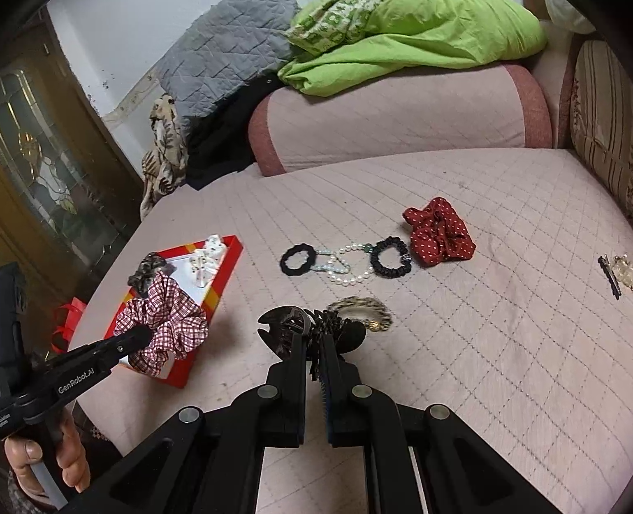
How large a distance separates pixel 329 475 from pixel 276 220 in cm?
40.8

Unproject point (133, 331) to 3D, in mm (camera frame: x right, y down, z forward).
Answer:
(-154, 59, 164)

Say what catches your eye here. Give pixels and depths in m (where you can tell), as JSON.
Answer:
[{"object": "black hair tie", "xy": [298, 258]}, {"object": "wooden cabinet", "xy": [37, 165]}, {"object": "red dotted scrunchie", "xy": [437, 232], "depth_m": 0.290}, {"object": "black bead band", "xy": [390, 256]}, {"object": "pink bolster", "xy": [399, 116], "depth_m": 0.473}, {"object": "leopard hair tie", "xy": [364, 313]}]

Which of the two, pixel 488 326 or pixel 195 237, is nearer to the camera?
pixel 488 326

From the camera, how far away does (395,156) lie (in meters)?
0.51

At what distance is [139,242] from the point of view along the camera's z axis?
693mm

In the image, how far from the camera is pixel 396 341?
23.3 cm

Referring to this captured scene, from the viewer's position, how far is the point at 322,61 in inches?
17.81

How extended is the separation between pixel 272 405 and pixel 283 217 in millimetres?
413

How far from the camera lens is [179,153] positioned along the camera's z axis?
30.79 inches

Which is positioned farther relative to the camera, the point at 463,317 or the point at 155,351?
the point at 463,317

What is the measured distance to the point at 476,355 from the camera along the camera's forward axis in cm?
18.9

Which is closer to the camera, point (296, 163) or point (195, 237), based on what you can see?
point (195, 237)

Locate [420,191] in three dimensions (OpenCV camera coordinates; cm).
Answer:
(17.0, -10.9, 38.0)

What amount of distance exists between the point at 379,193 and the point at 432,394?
0.32 meters

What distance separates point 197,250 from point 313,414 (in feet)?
1.08

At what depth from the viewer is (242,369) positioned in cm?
26.3

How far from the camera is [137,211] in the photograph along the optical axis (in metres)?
1.10
